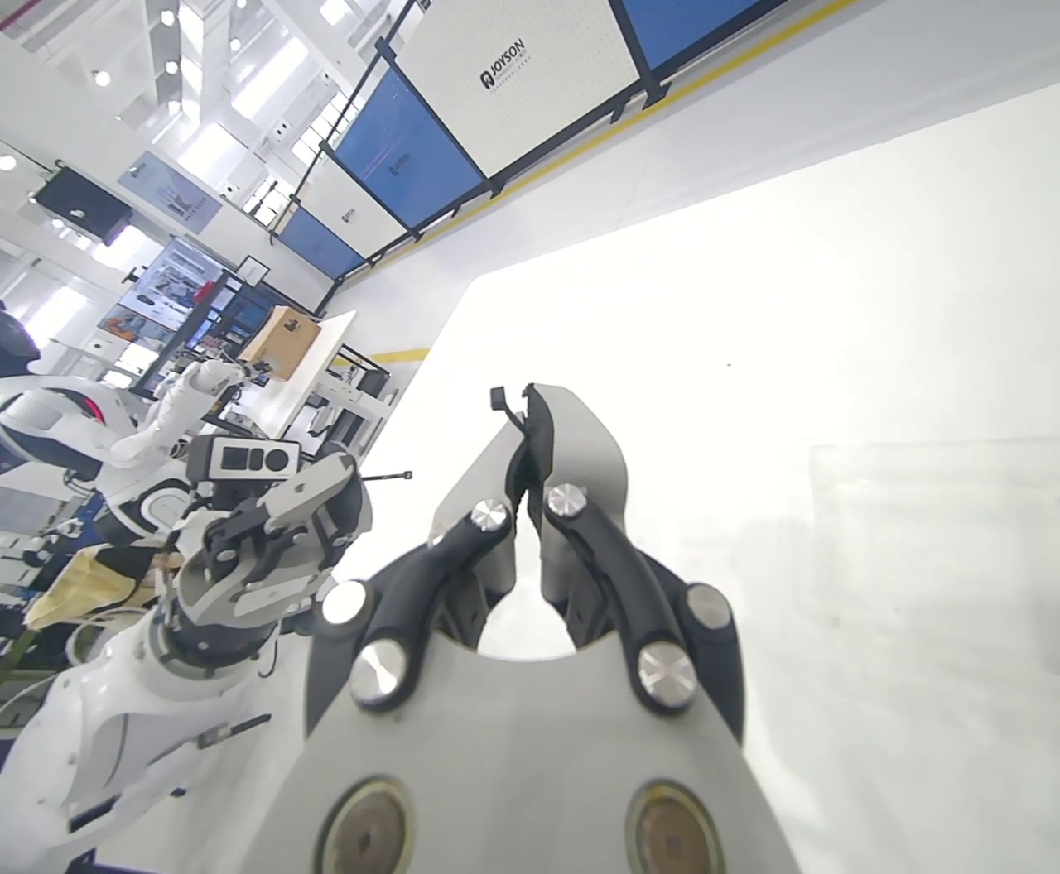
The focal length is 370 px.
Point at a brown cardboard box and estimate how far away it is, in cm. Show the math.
Position in the image: (285, 338)
Edge pixels: (267, 363), (300, 312)
Apparent span = sqrt((300 - 267)^2 + (363 - 312)^2) = 61 px
True span: about 29.5 cm
Distance from the camera = focal length * true span / apparent span = 370 * 29.5 / 61 = 178.9 cm
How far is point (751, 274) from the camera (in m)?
0.340
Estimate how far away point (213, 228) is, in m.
3.944
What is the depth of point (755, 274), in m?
0.338
